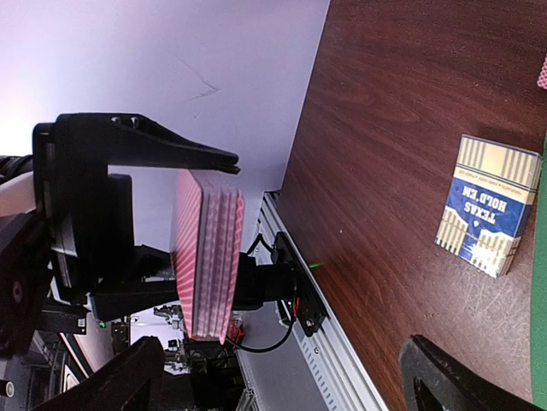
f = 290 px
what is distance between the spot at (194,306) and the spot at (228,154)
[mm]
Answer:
About 72 mm apart.
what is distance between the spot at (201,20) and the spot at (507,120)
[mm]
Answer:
About 447 mm apart.
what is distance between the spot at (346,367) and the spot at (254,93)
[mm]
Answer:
About 469 mm apart.
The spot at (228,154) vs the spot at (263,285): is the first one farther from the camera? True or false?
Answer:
false
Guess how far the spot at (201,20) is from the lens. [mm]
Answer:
About 400 mm from the camera.
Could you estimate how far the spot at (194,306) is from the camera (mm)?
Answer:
I'd say 102 mm.
